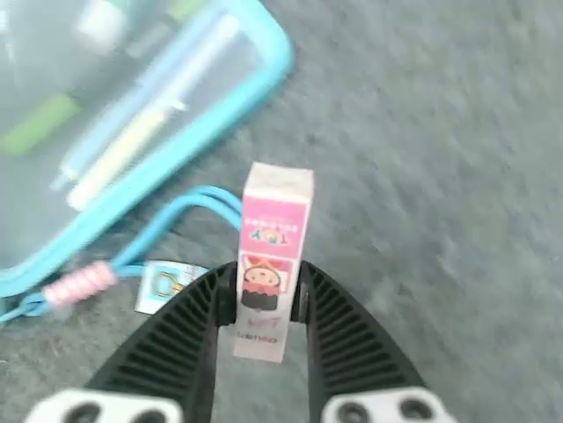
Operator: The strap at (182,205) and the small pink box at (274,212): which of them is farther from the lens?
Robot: The farther one is the strap.
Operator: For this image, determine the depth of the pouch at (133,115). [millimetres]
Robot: The camera is 223 millimetres from the pouch at (133,115).
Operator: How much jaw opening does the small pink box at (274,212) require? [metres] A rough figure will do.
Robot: Around 0.02 metres, I'd say.
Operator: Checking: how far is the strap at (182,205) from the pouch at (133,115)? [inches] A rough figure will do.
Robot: approx 2 inches
